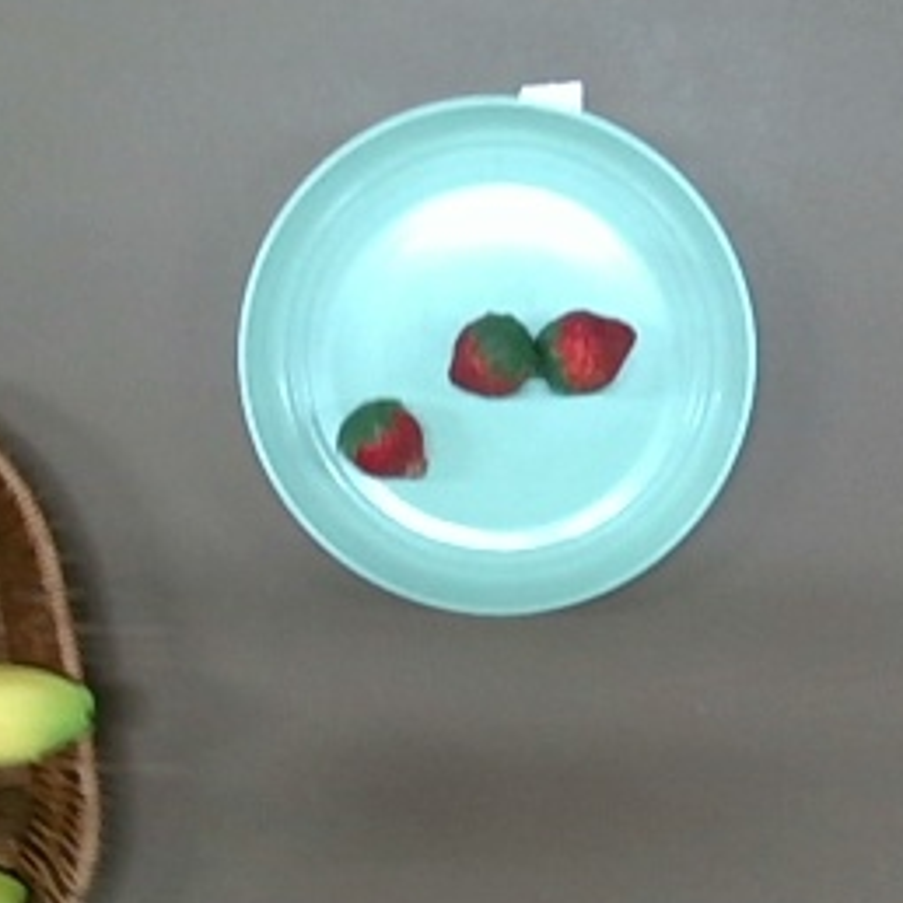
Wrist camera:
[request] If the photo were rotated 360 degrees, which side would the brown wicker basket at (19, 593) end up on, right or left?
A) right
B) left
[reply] B
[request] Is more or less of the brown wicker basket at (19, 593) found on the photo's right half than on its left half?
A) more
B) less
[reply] B
